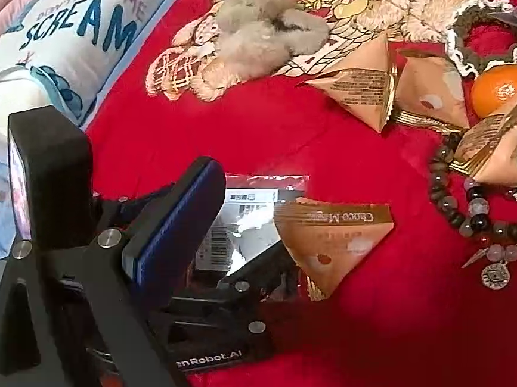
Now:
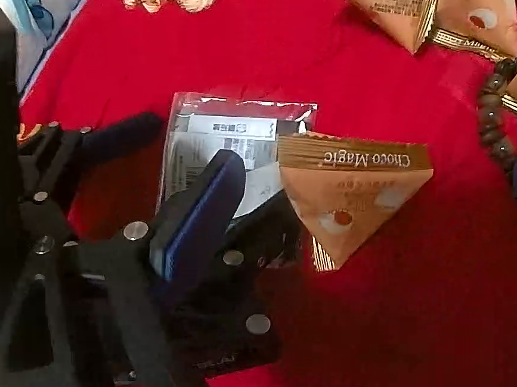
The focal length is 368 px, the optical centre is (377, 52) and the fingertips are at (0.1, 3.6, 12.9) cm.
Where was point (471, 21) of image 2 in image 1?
[422, 104]
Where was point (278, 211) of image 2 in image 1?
[278, 256]
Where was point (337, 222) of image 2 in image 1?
[320, 263]
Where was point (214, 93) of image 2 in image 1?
[228, 170]
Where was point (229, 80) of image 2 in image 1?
[239, 160]
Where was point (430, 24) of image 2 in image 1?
[390, 109]
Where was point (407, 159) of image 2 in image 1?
[370, 216]
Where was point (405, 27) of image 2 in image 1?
[371, 113]
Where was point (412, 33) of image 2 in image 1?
[377, 117]
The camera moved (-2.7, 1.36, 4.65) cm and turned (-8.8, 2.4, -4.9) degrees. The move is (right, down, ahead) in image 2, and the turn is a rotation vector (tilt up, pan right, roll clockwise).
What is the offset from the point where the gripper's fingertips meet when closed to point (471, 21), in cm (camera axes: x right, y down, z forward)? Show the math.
In image 1: (422, 104)
Lens distortion: small
Without the rotation = (422, 104) rotated by (8.8, -2.4, 4.9) degrees = (404, 50)
Disparity in x = 404 - 471 = -67 px
Pixels from centre = 404 - 377 = 27 px
Depth = (focal length × move right - pixels from centre × move ahead) / disparity = (368 × (-2.7) - 27 × 4.65) / (-67) = (-993.6 - 125.55) / (-67) = -1119.15 / (-67) = 16.7 cm
Right of the camera ≈ 4.4 cm
Down from the camera ≈ -1.5 cm
From the fingertips = (right, down, depth) - fingertips = (4.4, -1.5, 16.7) - (0.1, 3.6, 12.9) = (4.3, -5.1, 3.8) cm
Would the fingertips close on that exact spot? no
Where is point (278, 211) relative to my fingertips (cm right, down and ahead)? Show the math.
In image 1: (278, 256)
Lens distortion: too large to triangulate
Depth ≈ 13.0 cm
Right of the camera ≈ -3.8 cm
Down from the camera ≈ 6.2 cm
From the fingertips = (right, down, depth) - fingertips = (-3.8, 6.2, 13.0) - (0.1, 3.6, 12.9) = (-3.9, 2.6, 0.1) cm
Would the fingertips close on that exact spot? no
